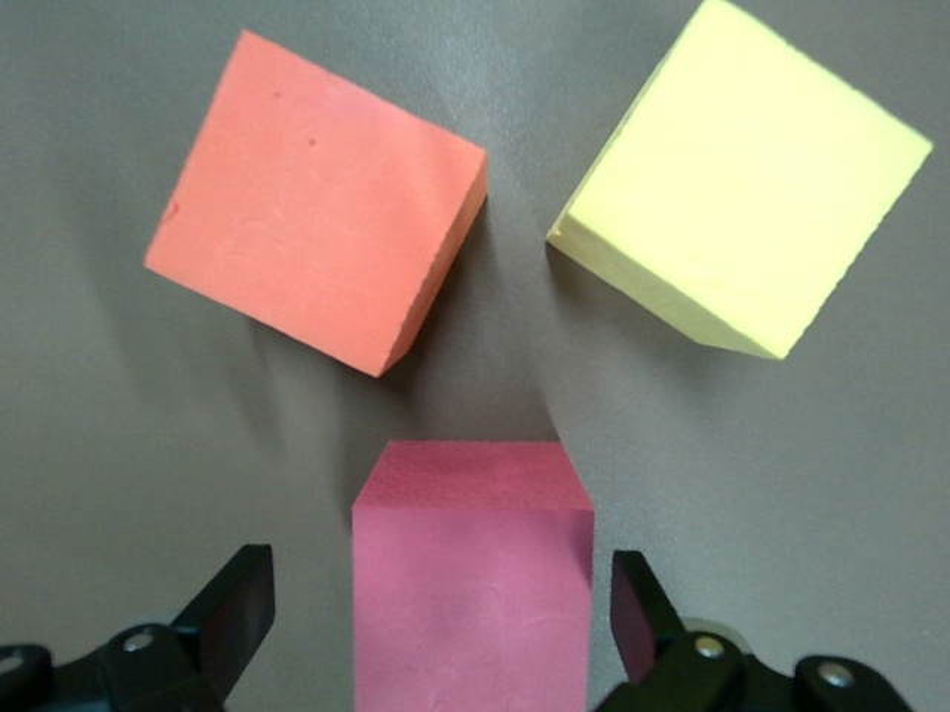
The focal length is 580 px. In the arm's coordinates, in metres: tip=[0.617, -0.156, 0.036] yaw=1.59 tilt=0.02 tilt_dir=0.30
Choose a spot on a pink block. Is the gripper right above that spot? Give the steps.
Pink block: at (472, 533)
Where the gripper would land: (443, 579)
Gap right in the picture ≈ 0.009 m
Gap up in the picture ≈ 0.022 m
Picture right, in the arm's axes = (cos(yaw), sin(yaw)) = (cos(1.59), sin(1.59)) = (-0.019, 1.000)
Picture up, in the arm's axes = (-sin(yaw), cos(yaw)) = (-1.000, -0.019)
Move = gap right × picture right + gap up × picture up = 0.009 × (-0.019, 1.000) + 0.022 × (-1.000, -0.019) = (-0.022, 0.009) m
Goal = tip + move = (0.617, -0.156) + (-0.022, 0.009) = (0.595, -0.147) m
Distance to move = √((-0.022)² + 0.009²) = 0.024 m
Lined up (within 0.02 m)? 0.024 ≥ 0.02, so no
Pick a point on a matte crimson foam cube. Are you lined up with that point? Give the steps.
Matte crimson foam cube: at (321, 214)
Where the gripper would land: (443, 579)
Gap right in the picture ≈ -0.024 m
Gap up in the picture ≈ 0.100 m
Picture right, in the arm's axes = (cos(yaw), sin(yaw)) = (cos(1.59), sin(1.59)) = (-0.019, 1.000)
Picture up, in the arm's axes = (-sin(yaw), cos(yaw)) = (-1.000, -0.019)
Move = gap right × picture right + gap up × picture up = -0.024 × (-0.019, 1.000) + 0.100 × (-1.000, -0.019) = (-0.100, -0.026) m
Goal = tip + move = (0.617, -0.156) + (-0.100, -0.026) = (0.517, -0.182) m
Distance to move = √((-0.100)² + (-0.026)²) = 0.103 m
Lined up (within 0.02 m)? 0.103 ≥ 0.02, so no
